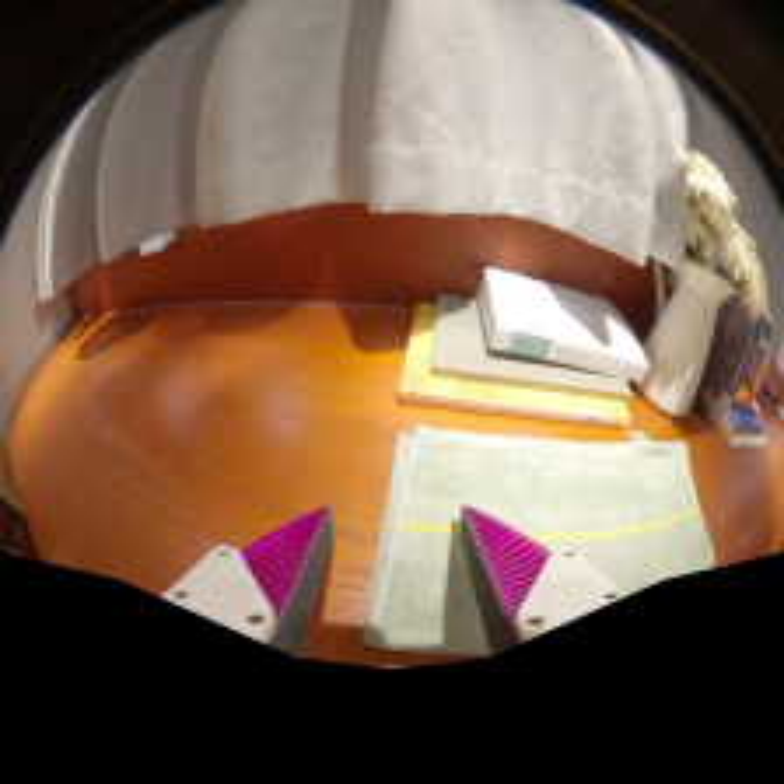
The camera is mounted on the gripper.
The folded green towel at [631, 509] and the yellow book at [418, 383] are 253 millimetres apart.
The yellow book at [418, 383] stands 20 millimetres high.
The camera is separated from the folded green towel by 197 millimetres.
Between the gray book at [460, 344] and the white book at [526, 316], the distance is 84 millimetres.
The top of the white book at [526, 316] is 83 millimetres above the table.
